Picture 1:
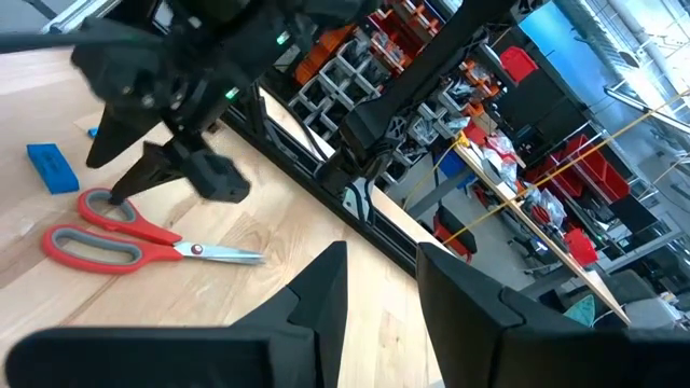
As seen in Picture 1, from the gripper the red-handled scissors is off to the left.
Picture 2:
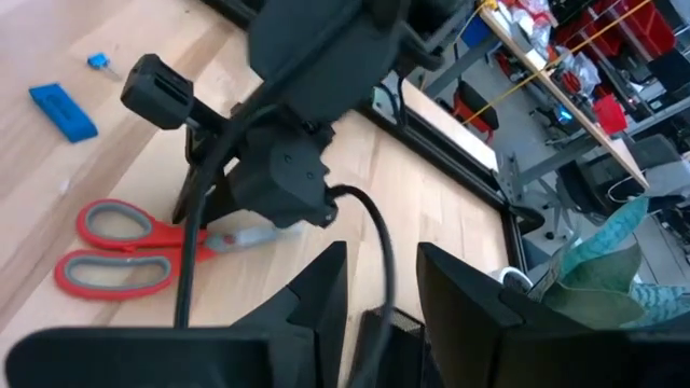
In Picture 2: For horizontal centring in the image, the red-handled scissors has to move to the right.
